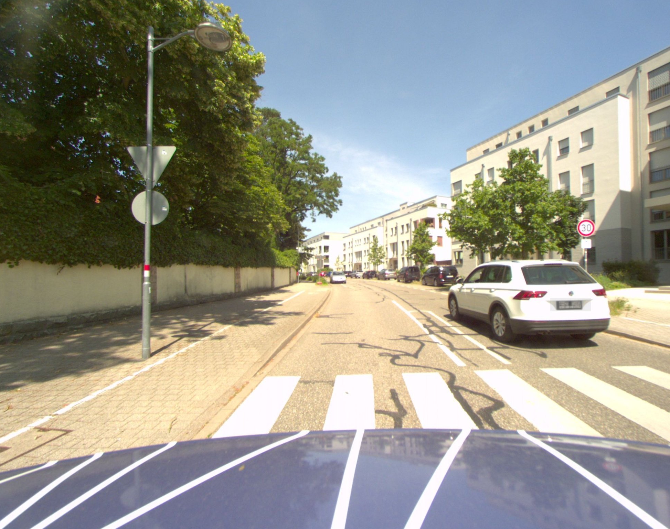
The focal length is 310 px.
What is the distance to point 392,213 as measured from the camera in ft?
210

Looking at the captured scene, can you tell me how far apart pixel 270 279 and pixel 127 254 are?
12.1 m

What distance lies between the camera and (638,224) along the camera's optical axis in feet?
70.4

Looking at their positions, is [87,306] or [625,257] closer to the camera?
[87,306]

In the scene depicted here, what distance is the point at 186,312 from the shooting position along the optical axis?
1141 centimetres

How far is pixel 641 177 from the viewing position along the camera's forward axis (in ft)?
69.7

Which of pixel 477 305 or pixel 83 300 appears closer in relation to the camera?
pixel 477 305

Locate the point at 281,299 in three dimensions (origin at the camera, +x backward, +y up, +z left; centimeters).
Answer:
(-1604, -178, 260)

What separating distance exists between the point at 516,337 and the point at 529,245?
30.6ft

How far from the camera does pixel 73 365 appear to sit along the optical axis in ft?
18.8

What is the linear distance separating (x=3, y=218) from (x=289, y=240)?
127 ft

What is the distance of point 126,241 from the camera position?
29.5ft

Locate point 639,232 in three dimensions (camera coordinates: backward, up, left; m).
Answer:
(-21.38, 2.38, -22.60)

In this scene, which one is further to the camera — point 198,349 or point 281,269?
point 281,269

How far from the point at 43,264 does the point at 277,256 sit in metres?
15.5

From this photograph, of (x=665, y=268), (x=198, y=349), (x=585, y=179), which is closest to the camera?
(x=198, y=349)

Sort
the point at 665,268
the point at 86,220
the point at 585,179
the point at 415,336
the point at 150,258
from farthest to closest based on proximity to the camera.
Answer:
the point at 585,179 → the point at 665,268 → the point at 150,258 → the point at 86,220 → the point at 415,336

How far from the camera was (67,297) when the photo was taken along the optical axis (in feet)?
25.8

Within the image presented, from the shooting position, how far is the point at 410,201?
58727mm

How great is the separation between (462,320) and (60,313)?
375 inches

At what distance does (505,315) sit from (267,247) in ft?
58.7

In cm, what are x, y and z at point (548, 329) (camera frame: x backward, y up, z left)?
(-457, -101, -334)

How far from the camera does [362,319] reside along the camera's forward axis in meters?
10.2
